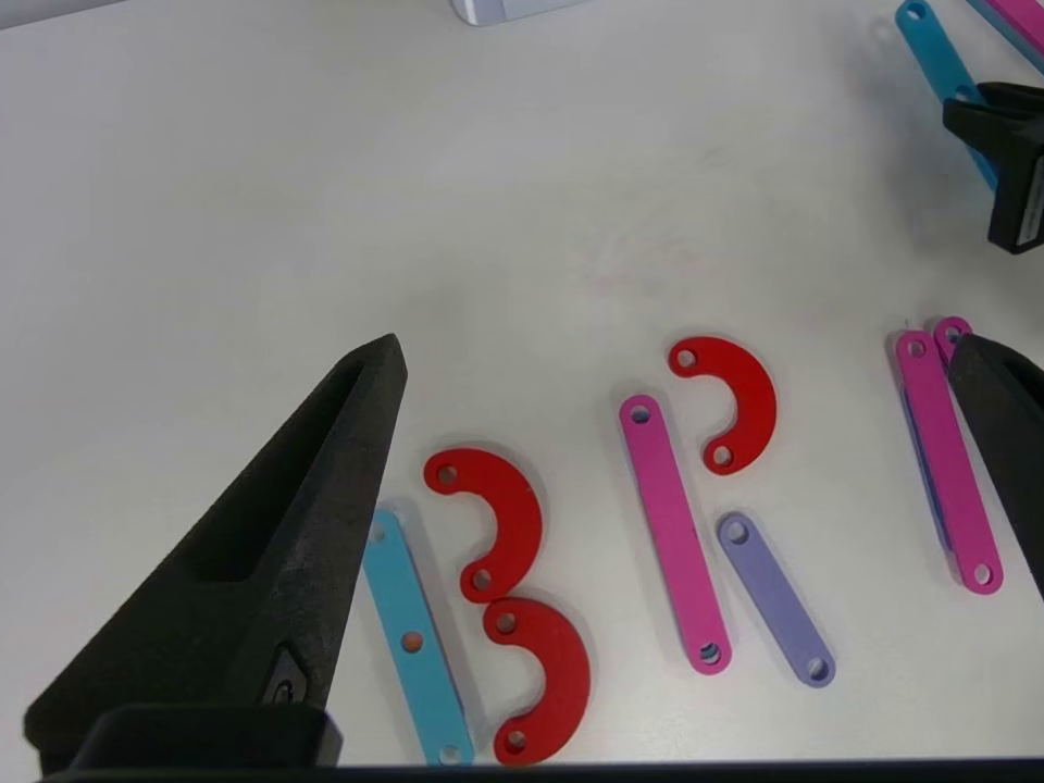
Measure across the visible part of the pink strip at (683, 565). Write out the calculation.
True span ≈ 13.3 cm
Endpoints: (634, 396), (715, 674)
Span in the image = √((715 - 634)² + (674 - 396)²) = 290 px
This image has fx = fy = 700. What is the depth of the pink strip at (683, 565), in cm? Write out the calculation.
Distance = focal length × true span / span in the image = 700 × 13.3 / 290 = 32.1 cm
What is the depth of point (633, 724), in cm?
31.6
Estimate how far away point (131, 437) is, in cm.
32.3
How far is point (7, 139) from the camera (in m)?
0.348
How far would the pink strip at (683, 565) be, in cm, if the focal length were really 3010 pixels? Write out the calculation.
Distance = focal length × true span / span in the image = 3010 × 13.3 / 290 = 138.0 cm
